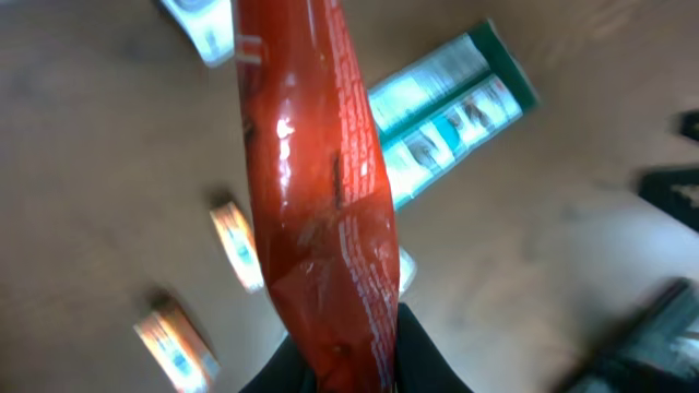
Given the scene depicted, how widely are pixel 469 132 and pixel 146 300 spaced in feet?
1.400

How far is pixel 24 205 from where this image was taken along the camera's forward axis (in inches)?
13.86

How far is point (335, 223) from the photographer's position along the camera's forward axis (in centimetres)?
6.3

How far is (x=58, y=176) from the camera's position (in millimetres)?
362

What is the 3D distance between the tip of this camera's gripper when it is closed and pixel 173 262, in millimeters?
345

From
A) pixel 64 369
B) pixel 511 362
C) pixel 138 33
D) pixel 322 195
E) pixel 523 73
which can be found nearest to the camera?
pixel 322 195

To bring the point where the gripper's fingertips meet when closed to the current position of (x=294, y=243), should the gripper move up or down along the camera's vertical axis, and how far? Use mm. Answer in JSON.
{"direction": "up", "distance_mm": 26}

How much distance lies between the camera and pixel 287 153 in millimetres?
58

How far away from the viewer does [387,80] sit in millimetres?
462

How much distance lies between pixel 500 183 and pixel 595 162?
0.571 feet

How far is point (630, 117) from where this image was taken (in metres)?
0.561

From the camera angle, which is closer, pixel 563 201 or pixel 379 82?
pixel 379 82

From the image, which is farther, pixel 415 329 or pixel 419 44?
pixel 419 44

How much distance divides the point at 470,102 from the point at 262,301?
362mm

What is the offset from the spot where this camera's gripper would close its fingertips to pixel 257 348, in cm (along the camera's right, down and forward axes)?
(-10.4, 13.5, 29.6)

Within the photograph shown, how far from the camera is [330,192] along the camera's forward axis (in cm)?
6.2

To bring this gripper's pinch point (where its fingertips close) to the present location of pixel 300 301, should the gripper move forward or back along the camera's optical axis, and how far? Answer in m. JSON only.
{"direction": "back", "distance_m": 0.032}

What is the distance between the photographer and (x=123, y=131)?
38.1cm

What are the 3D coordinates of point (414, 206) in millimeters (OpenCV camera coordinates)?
(80, 13, 455)

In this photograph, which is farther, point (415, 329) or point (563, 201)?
point (563, 201)

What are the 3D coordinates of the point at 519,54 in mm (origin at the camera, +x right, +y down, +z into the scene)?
(247, -211, 521)

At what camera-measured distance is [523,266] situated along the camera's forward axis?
0.485 meters

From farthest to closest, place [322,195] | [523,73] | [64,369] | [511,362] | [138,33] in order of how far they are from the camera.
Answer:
1. [523,73]
2. [511,362]
3. [138,33]
4. [64,369]
5. [322,195]

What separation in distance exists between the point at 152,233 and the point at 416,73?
0.369 m

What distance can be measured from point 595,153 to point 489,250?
240 mm

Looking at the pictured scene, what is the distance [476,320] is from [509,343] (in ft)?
0.191

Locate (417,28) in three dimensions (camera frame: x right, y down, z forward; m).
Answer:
(0.090, -0.230, 0.483)
